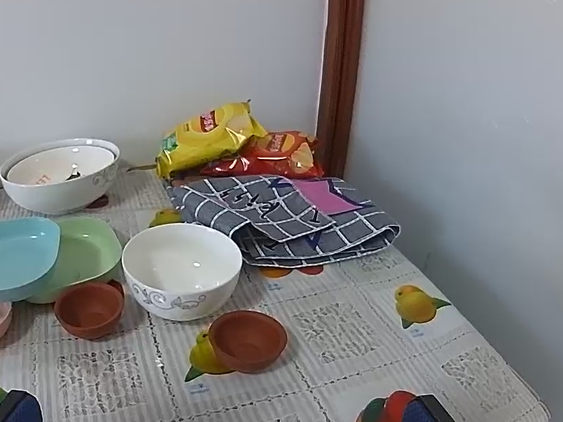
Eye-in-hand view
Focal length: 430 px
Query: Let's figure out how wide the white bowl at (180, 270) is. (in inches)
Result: Around 4.6 inches.
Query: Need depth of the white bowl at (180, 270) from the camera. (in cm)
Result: Around 47.4 centimetres.
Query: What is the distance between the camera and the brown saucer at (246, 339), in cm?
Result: Around 40.7 centimetres.
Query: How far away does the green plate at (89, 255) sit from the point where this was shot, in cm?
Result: Around 52.2 centimetres.
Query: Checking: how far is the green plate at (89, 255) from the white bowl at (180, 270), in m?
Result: Around 0.133 metres.
